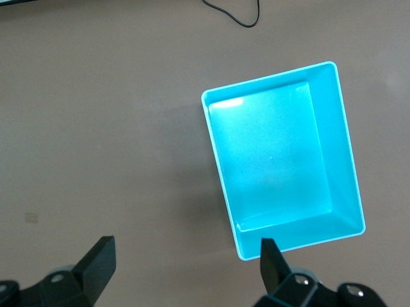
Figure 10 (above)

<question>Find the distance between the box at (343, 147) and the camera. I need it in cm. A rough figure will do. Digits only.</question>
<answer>45</answer>
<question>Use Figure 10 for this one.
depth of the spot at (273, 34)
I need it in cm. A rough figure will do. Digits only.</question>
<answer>52</answer>
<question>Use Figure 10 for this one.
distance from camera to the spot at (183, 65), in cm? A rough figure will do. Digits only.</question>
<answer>53</answer>
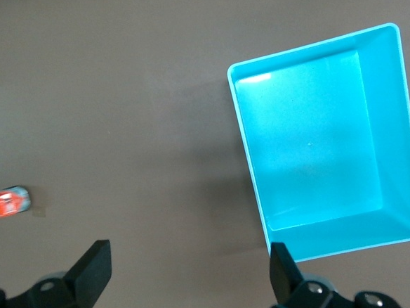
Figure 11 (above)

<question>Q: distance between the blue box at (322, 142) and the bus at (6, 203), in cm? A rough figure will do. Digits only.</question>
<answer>60</answer>
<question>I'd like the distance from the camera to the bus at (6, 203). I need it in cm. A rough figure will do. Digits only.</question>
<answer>52</answer>
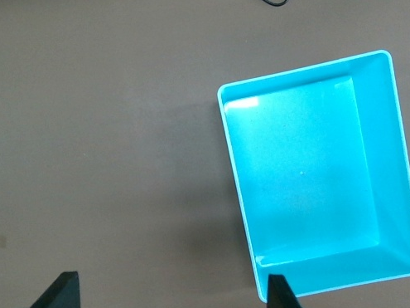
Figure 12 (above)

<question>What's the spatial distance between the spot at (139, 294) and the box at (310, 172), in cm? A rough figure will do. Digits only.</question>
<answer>37</answer>
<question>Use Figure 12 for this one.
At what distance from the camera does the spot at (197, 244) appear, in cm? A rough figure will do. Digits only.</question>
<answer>56</answer>
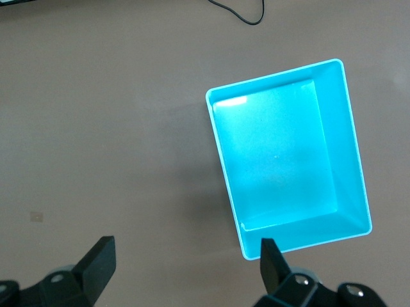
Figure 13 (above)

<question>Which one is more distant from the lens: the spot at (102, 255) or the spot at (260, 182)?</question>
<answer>spot at (260, 182)</answer>
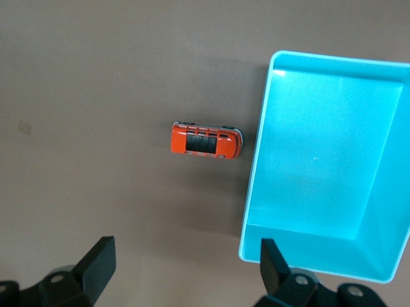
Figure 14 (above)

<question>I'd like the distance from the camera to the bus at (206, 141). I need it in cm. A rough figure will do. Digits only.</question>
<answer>40</answer>
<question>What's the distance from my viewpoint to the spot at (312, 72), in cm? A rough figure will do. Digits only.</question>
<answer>40</answer>
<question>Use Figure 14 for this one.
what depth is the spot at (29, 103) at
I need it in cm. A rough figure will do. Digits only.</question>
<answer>48</answer>
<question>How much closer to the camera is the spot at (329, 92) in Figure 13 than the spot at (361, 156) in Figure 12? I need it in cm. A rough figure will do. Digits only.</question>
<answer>8</answer>
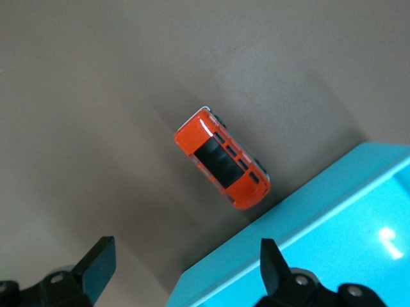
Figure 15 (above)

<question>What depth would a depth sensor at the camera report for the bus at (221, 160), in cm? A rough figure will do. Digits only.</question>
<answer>25</answer>
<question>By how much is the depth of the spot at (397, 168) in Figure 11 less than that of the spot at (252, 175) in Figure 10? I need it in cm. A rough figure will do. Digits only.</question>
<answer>12</answer>
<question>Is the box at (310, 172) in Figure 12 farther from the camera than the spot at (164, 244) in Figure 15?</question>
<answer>Yep</answer>
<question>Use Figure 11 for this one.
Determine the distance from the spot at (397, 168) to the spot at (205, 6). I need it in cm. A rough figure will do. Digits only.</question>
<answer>42</answer>
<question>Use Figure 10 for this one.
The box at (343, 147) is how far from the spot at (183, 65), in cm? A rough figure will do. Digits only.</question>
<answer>36</answer>
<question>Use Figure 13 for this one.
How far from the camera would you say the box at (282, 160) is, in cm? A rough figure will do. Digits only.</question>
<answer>53</answer>
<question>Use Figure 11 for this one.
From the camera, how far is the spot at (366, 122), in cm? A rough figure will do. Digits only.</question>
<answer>47</answer>
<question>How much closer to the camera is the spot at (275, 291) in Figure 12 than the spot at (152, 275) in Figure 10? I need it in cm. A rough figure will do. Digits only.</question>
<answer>44</answer>
